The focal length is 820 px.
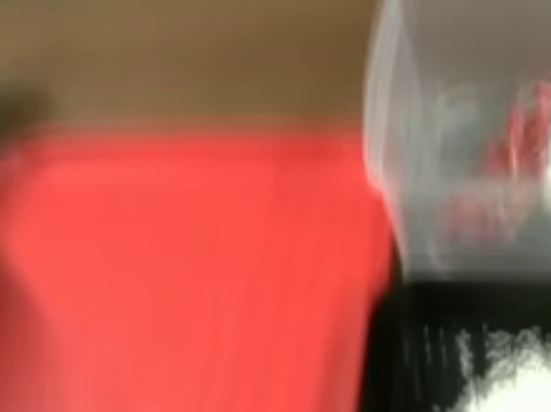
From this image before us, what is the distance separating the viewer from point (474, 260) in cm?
41.1

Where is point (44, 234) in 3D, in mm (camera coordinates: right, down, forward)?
(-152, 18, 558)

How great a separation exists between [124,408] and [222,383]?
0.177 ft

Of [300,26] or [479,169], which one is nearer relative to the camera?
[479,169]

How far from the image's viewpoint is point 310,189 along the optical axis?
0.531 m

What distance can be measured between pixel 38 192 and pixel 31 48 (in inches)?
7.54

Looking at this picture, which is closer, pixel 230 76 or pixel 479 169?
pixel 479 169

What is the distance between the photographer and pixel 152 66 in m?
0.666

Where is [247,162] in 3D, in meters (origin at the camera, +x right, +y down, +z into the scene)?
(-0.018, -0.031, 0.559)

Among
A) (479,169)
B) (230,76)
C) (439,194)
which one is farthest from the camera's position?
(230,76)

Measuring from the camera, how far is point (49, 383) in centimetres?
47.7

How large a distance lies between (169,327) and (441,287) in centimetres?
16.0

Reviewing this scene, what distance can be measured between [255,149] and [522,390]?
0.242m

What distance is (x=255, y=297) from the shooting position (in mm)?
484

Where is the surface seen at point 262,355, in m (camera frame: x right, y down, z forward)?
(-0.006, 0.081, 0.457)

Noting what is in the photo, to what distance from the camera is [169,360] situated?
46.8cm

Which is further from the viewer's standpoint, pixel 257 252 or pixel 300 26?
pixel 300 26

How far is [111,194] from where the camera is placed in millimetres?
569

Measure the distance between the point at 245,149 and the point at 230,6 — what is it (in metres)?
0.193

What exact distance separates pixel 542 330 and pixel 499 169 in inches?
4.14

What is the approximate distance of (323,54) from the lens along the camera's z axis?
627 millimetres

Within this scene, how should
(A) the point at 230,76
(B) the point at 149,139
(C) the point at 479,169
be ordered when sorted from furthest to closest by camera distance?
(A) the point at 230,76
(B) the point at 149,139
(C) the point at 479,169

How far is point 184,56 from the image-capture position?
0.664 metres
